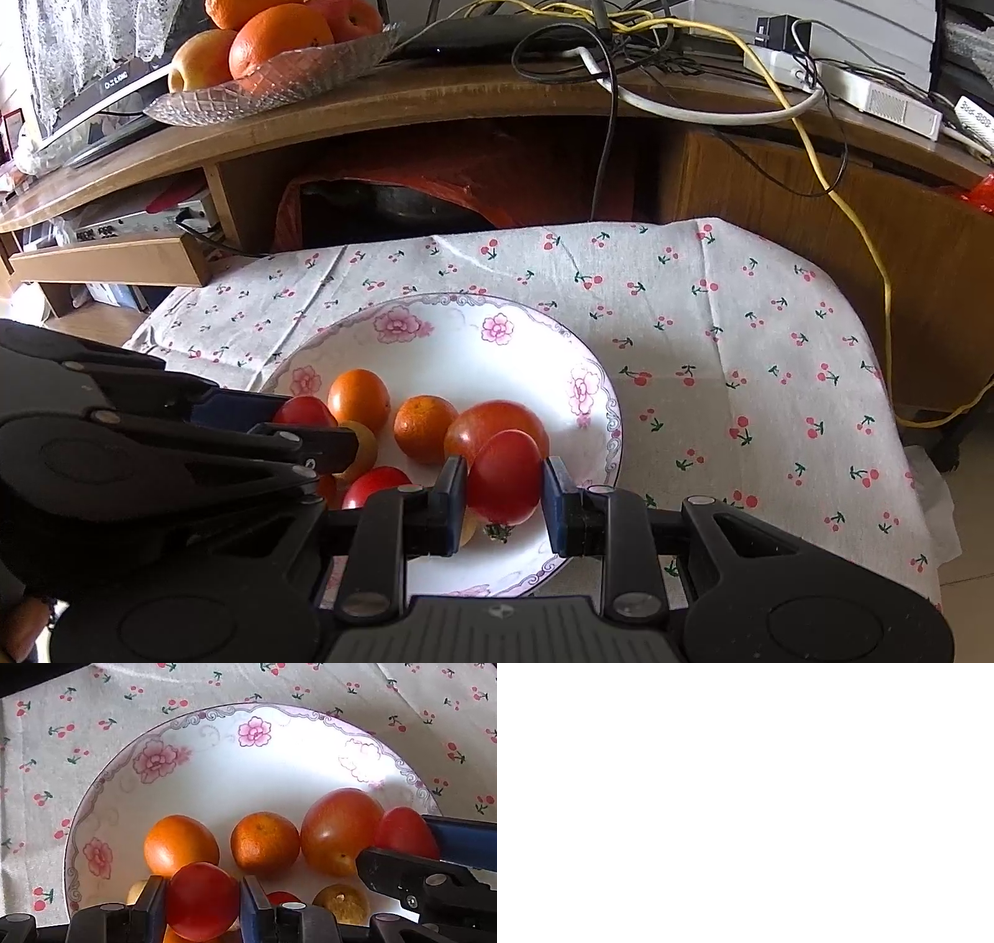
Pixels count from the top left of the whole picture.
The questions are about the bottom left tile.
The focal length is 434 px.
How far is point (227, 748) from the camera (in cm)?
24.5
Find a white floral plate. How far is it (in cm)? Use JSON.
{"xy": [255, 766], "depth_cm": 24.4}
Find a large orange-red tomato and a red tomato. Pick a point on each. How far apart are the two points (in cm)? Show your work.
Large orange-red tomato: pixel (342, 831), depth ≈ 18.2 cm
Red tomato: pixel (202, 900), depth ≈ 14.1 cm
Offset across the image ≈ 6.3 cm
Depth offset = 18.2 − 14.1 = 4.1 cm
Distance = √(offset across the image² + depth offset²) = √(6.3² + 4.1²) = 7.5 cm
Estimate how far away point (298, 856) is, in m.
0.202
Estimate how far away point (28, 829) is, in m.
0.237
